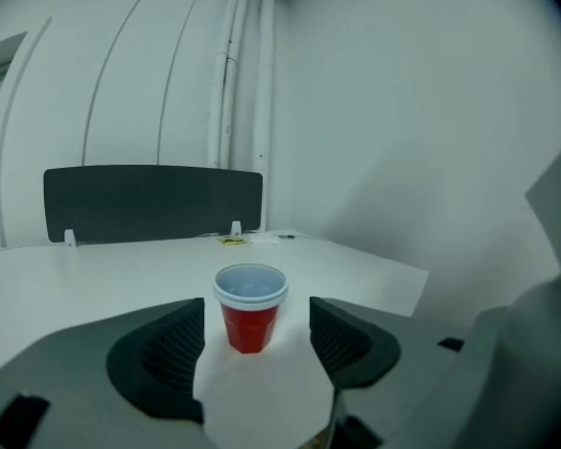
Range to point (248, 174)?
about 597 millimeters
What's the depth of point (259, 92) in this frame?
about 617 millimeters
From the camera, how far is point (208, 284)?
about 266 millimeters
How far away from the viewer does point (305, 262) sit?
about 413 millimeters
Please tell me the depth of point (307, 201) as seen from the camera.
about 826 millimeters
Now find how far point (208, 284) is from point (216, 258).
about 130 millimeters
